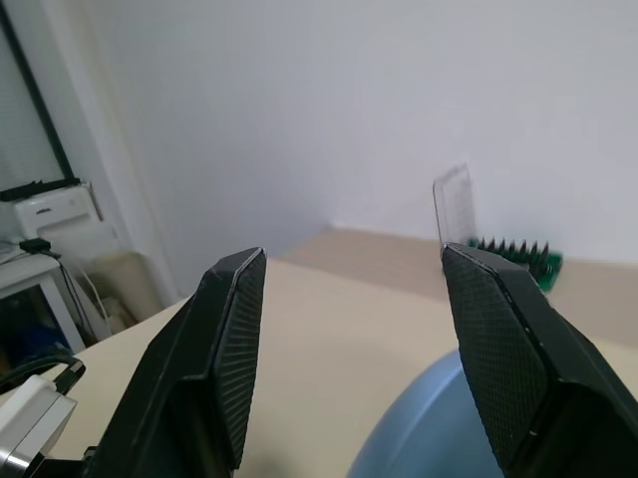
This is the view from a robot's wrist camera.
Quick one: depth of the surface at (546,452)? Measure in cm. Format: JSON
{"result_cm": 6.2}

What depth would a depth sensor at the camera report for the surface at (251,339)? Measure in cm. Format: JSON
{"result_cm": 7.7}

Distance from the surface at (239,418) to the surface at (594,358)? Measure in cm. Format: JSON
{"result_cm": 5.9}

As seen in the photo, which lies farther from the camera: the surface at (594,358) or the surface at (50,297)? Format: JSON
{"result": "surface at (50,297)"}

